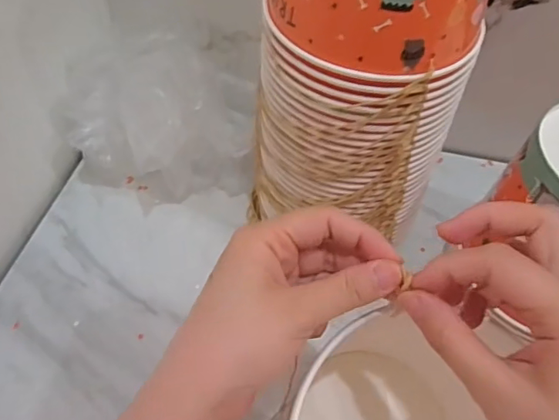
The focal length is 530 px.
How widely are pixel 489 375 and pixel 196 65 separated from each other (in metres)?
0.393

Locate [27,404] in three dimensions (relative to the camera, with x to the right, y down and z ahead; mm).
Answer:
(-205, 158, 433)

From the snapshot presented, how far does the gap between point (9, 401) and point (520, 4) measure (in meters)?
0.562

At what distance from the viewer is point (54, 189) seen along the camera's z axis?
56.7 cm

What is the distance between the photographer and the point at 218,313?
0.840 feet

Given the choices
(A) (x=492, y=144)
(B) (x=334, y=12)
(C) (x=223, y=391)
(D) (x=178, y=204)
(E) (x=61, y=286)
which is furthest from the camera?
(A) (x=492, y=144)

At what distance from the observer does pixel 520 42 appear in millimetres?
531

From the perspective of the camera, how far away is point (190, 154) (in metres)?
0.536

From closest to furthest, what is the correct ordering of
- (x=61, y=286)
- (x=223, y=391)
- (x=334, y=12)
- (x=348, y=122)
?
(x=223, y=391) < (x=334, y=12) < (x=348, y=122) < (x=61, y=286)

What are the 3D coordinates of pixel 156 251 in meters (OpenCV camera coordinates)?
(-0.124, 0.042, 0.537)

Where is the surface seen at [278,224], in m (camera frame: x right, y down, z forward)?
(0.000, 0.007, 0.274)

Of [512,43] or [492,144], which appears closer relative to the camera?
[512,43]

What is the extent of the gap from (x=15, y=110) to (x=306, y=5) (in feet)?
0.978

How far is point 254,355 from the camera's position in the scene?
0.798 ft

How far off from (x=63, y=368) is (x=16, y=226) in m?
0.153

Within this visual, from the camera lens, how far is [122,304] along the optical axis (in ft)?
1.622

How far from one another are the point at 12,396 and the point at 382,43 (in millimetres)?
395

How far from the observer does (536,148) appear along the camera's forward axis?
1.262 ft

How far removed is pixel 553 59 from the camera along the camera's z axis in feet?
1.738

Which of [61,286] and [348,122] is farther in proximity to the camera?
[61,286]

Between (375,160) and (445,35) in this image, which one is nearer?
(445,35)

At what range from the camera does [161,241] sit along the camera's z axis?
1.793 feet

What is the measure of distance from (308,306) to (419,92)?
17.9cm
